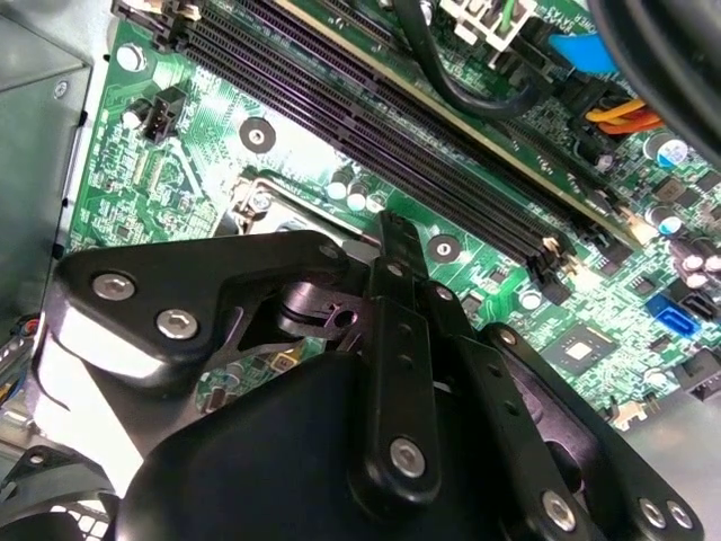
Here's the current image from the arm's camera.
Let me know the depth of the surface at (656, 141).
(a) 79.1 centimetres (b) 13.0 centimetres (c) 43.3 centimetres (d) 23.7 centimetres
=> (b) 13.0 centimetres
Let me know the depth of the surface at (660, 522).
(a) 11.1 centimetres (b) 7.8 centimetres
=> (b) 7.8 centimetres
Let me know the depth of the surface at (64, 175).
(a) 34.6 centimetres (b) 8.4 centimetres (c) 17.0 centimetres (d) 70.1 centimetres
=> (c) 17.0 centimetres
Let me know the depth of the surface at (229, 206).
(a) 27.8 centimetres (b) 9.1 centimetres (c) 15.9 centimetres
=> (c) 15.9 centimetres
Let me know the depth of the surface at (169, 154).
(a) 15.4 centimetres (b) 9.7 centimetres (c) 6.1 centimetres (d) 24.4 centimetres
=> (a) 15.4 centimetres
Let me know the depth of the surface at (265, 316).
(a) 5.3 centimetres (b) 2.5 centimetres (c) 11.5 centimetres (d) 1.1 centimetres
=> (c) 11.5 centimetres
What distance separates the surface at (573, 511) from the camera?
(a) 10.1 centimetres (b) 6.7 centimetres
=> (b) 6.7 centimetres
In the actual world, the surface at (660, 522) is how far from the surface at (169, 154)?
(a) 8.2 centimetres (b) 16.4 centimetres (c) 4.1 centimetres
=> (b) 16.4 centimetres
